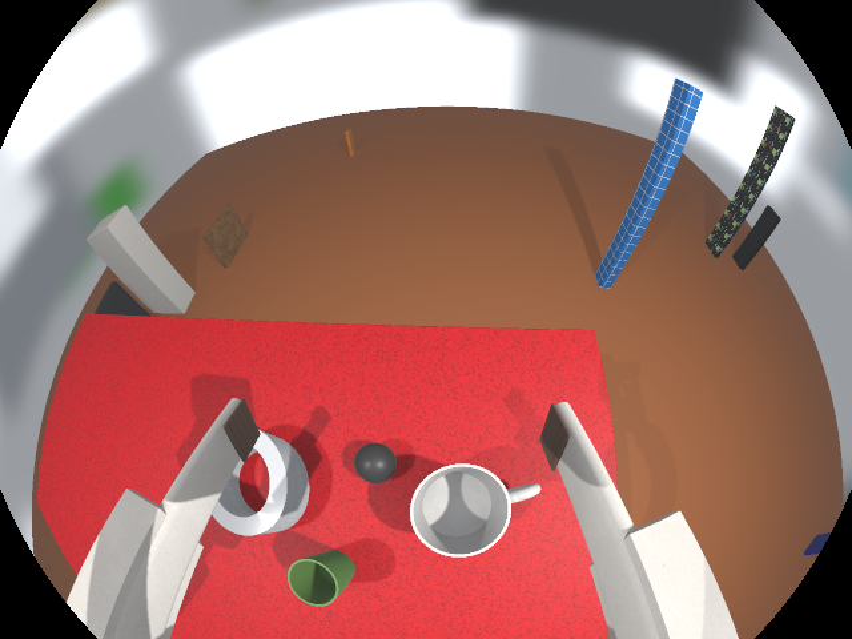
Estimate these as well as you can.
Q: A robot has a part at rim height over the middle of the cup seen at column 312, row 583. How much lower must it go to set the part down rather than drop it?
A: 2.2 in.
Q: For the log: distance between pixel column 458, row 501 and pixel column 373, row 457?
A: 3.7 in.
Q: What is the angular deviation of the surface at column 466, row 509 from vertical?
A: 90°.
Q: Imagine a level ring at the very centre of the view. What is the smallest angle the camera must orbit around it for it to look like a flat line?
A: 57°.
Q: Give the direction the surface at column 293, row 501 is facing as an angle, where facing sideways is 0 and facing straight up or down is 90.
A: 0°.
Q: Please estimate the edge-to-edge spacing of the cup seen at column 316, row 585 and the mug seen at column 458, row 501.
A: 3.1 in.
